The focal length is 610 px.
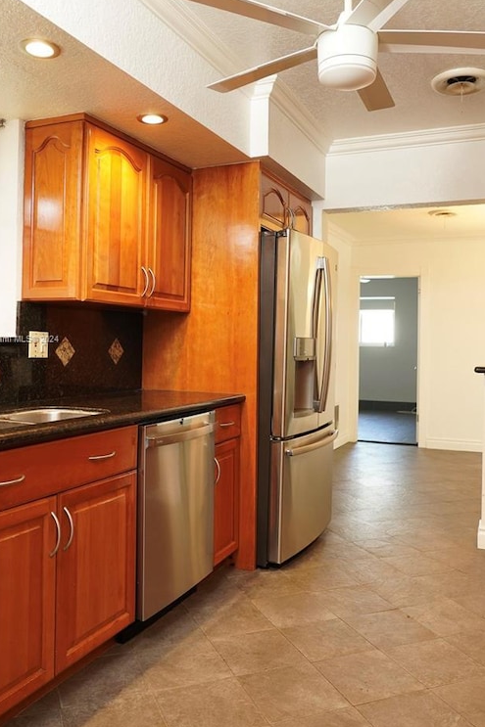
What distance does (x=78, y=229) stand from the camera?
259 cm

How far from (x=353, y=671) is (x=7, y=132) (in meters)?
2.65

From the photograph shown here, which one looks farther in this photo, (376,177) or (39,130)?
(376,177)

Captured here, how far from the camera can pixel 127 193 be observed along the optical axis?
2.86 m

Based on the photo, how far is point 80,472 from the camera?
205 centimetres

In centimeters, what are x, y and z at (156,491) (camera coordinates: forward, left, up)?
(245, 34, -51)

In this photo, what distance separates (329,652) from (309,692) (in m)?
0.30

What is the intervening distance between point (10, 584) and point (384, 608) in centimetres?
174

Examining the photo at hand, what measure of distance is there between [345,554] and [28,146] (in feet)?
8.87

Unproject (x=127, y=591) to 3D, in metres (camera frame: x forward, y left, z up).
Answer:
(2.34, 0.43, -0.86)

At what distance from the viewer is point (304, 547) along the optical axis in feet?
11.3

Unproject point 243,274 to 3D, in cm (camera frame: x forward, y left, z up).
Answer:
(327, -1, 48)

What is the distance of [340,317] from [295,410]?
3.82 m

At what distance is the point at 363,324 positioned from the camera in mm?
11365

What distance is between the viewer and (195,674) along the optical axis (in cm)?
224

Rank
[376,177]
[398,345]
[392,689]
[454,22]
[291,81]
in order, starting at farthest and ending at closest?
[398,345] → [376,177] → [291,81] → [454,22] → [392,689]

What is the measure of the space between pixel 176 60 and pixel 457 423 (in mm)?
5675

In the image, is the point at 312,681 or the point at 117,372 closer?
the point at 312,681

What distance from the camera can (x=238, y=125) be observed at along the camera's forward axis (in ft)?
9.99

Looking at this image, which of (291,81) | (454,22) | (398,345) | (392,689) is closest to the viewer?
(392,689)

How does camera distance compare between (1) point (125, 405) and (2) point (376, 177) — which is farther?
(2) point (376, 177)

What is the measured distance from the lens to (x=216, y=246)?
11.0 feet

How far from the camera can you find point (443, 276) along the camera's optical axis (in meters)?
7.15
